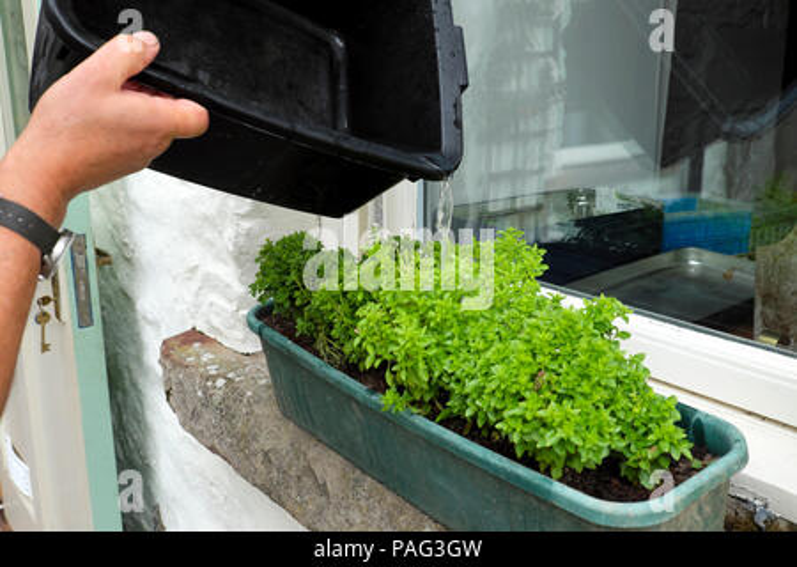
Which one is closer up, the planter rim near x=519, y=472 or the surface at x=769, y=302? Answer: That's the planter rim near x=519, y=472.
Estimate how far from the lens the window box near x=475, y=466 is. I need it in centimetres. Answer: Approximately 108.0 cm.
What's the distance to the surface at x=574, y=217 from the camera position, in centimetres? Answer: The depth is 152.2 cm.
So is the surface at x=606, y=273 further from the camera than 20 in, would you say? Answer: Yes.
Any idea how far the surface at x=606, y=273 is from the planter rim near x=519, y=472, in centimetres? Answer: I'd say 50.6 cm.
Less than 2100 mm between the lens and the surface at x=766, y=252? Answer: Yes.
